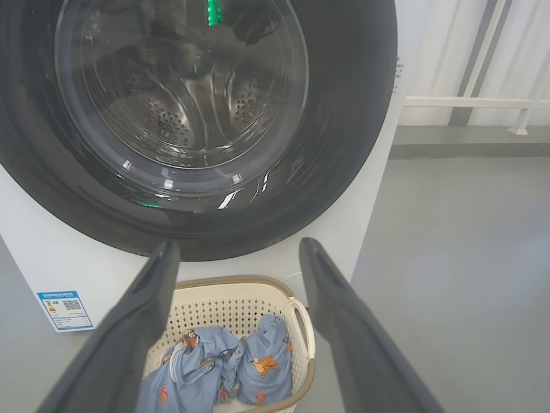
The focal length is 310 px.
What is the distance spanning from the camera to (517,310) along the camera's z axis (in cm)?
69.5

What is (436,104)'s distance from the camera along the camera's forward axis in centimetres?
138.8

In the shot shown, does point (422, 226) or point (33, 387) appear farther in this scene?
point (422, 226)

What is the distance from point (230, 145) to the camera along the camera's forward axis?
438 millimetres

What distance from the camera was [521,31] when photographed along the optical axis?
3.714 ft

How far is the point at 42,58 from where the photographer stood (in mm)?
292

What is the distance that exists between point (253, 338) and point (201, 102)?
360 mm

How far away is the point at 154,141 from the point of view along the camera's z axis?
0.41 m

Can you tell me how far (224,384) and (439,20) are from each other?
1.42 m

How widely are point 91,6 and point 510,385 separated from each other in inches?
32.64

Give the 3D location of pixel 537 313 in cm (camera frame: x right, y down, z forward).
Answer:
(55.9, 22.9, 68.8)

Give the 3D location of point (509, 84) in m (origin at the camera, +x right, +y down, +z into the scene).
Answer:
(0.937, -0.490, 1.258)

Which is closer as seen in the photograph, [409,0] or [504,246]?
[409,0]

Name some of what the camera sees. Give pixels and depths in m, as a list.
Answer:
- drum (179, 112): 0.406 m

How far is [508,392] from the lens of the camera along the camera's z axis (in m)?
0.54

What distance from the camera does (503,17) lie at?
111.5 centimetres

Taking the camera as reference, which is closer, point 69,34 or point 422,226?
point 69,34

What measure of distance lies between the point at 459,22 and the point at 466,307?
108.8cm
